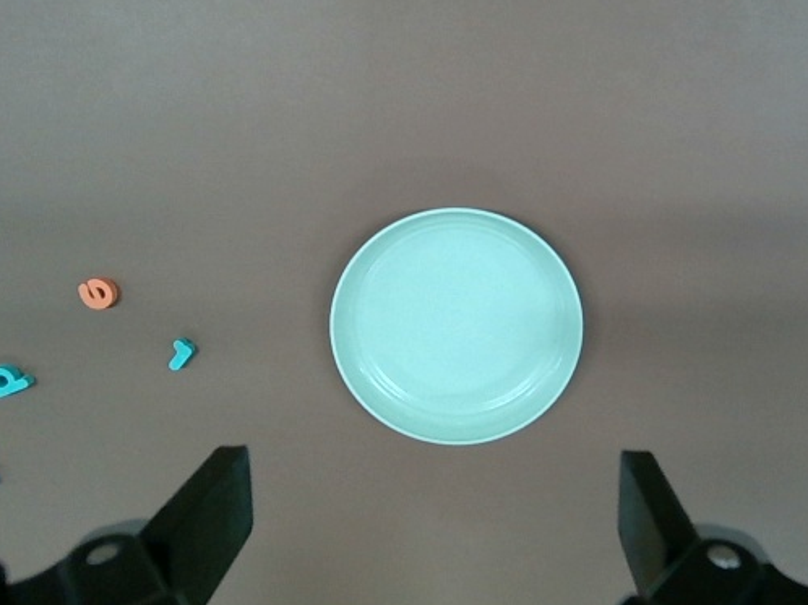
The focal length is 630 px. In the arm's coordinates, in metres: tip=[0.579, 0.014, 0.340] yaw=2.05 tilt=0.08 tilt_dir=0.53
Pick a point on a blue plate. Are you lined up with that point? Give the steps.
Blue plate: pixel (458, 313)
Spot straight below the gripper: (462, 228)
Gap right in the image ~ -0.006 m
Gap up in the image ~ -0.072 m
Image right, in the arm's axes = (cos(yaw), sin(yaw)) = (cos(2.05), sin(2.05)) = (-0.461, 0.887)
Image up, in the arm's axes = (-sin(yaw), cos(yaw)) = (-0.887, -0.461)
Move = gap right * image right + gap up * image up = -0.006 * (-0.461, 0.887) + (-0.072) * (-0.887, -0.461) = (0.067, 0.028) m
New position = tip + move = (0.579, 0.014) + (0.067, 0.028) = (0.646, 0.042) m
Distance to move = sqrt(0.067**2 + 0.028**2) = 0.073 m
Lined up (within 0.02 m)? 0.073 >= 0.02, so no
